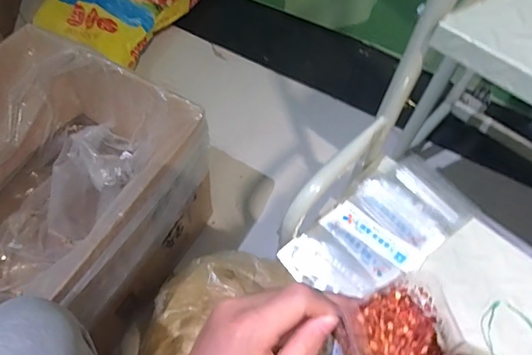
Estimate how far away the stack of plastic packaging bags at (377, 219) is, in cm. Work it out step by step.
Edge pixels: (312, 287), (444, 177)
Actual span ≈ 23.4 cm
Span in pixels = sqrt((444 - 312)^2 + (287 - 177)^2) = 172 px
Focal length ≈ 430 px
Distance = focal length * actual span / span in pixels = 430 * 23.4 / 172 = 58.5 cm
